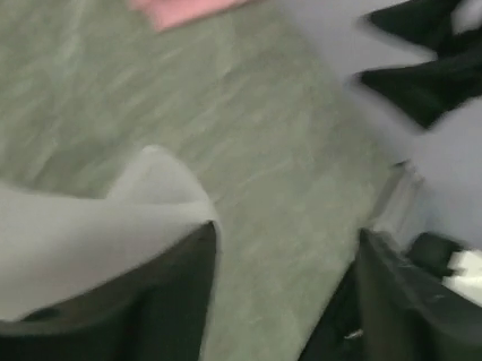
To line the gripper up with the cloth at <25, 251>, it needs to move 9 in left.
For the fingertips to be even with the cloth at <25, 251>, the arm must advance 4 in.
